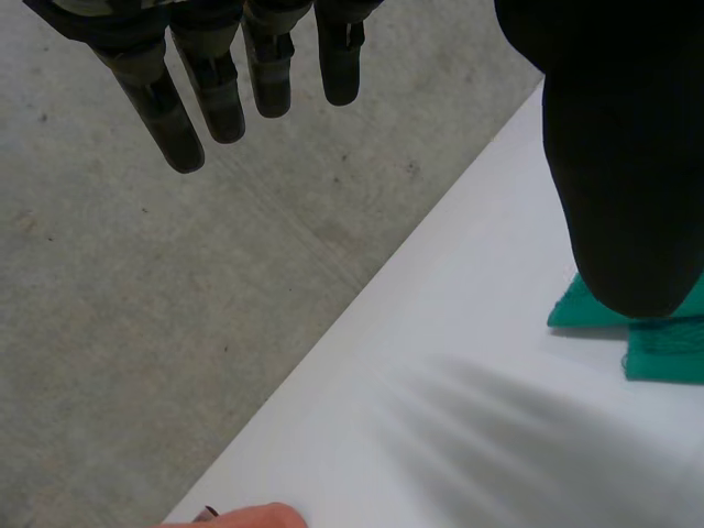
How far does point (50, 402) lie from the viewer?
0.571 metres

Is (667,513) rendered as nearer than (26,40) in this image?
Yes

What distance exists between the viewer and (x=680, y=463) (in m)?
0.178

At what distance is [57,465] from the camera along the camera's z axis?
574 mm

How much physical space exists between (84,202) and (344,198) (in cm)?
37.2

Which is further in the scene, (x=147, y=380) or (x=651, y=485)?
(x=147, y=380)

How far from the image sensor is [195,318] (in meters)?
0.627

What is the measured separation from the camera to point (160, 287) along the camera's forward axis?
24.12 inches

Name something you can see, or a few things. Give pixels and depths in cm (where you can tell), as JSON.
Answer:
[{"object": "green towel", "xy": [660, 352], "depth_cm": 21.6}, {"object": "orange cloth", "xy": [242, 516]}]

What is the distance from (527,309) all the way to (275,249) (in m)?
0.425

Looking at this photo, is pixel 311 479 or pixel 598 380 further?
pixel 311 479

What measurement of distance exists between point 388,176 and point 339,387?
38.1 cm

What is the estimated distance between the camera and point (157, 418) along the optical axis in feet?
2.008

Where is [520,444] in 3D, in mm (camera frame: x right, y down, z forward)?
(95, 101, 244)

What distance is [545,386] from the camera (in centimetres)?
26.0

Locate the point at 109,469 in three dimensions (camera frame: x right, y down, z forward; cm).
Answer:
(-33.8, 27.9, 59.3)

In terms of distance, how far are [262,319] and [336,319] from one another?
0.382 ft

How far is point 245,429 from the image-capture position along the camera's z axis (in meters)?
0.634
